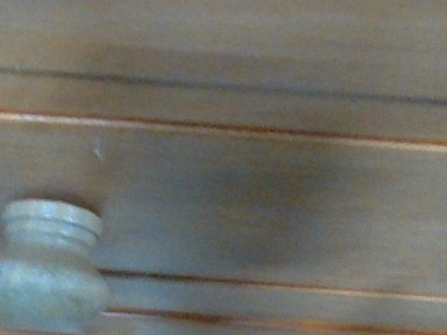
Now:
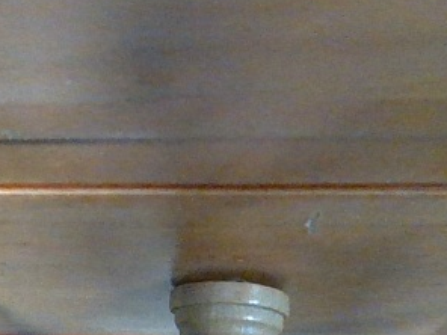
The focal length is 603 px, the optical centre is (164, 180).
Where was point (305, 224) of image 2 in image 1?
[94, 150]
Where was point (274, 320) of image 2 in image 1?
[84, 237]
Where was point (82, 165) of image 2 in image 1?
out of view
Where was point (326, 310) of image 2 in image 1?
[140, 239]
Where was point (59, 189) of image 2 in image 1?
out of view
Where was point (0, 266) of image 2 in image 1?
out of view
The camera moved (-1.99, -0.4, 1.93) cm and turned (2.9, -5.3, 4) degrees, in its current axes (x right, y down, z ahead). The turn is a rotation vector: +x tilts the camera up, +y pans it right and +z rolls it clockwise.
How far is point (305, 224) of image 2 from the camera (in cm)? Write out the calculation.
Match in image 1: (94, 150)
Lens distortion: small
With the camera's turn undone = (94, 150) rotated by (-2.9, 5.3, -4) degrees = (149, 184)
Shift in x = 149 - 305 = -156 px
Pixels from centre = 149 - 164 = -15 px
Depth = (focal length × move right - pixels from centre × move ahead) / shift = (603 × (-1.99) - (-15) × 1.93) / (-156) = (-1199.97 - (-28.95)) / (-156) = -1171.02 / (-156) = 7.5 cm
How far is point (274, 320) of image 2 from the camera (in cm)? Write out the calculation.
Match in image 1: (84, 237)
Lens distortion: small
With the camera's turn undone = (84, 237) rotated by (-2.9, 5.3, -4) degrees = (145, 271)
Shift in x = 145 - 274 = -129 px
Pixels from centre = 145 - 164 = -19 px
Depth = (focal length × move right - pixels from centre × move ahead) / shift = (603 × (-1.99) - (-19) × 1.93) / (-129) = (-1199.97 - (-36.67)) / (-129) = -1163.3 / (-129) = 9.0 cm
